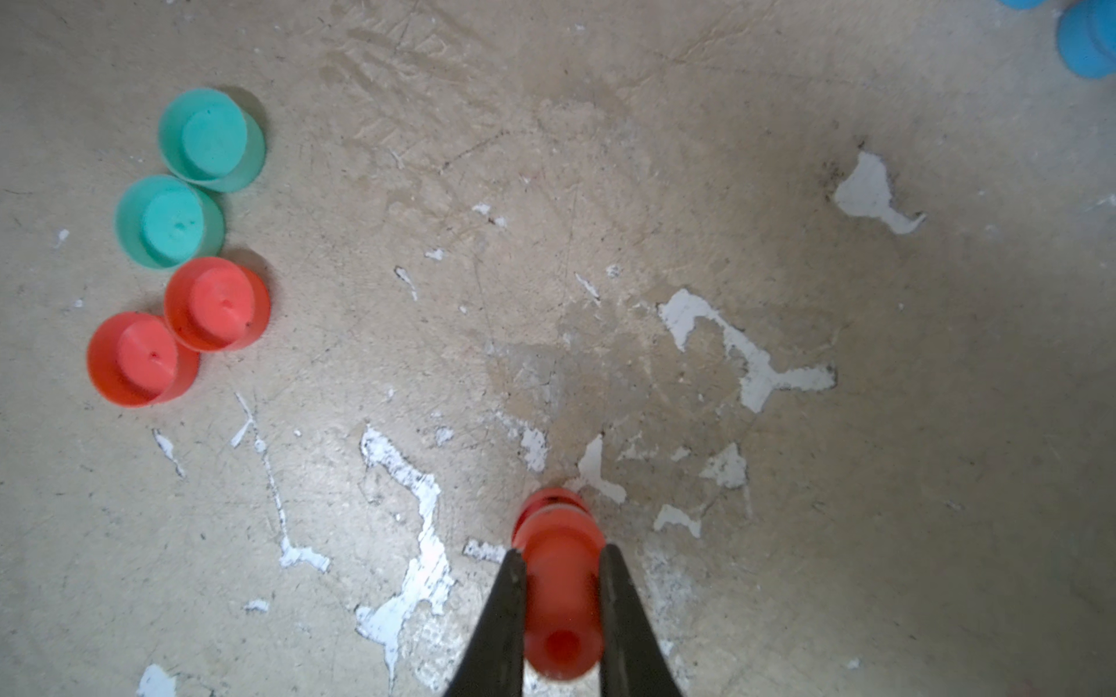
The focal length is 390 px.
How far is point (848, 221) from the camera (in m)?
0.131
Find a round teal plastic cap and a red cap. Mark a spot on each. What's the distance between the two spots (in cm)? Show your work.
Round teal plastic cap: at (211, 139), depth ≈ 11.9 cm
Red cap: at (215, 298), depth ≈ 12.1 cm
Difference in the image plane ≈ 4.5 cm
Depth difference = 12.1 − 11.9 = 0.2 cm
Distance = √(difference in the image plane² + depth difference²) = √(4.5² + 0.2²) = 4.5 cm
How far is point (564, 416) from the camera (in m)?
0.127
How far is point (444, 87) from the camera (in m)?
0.125
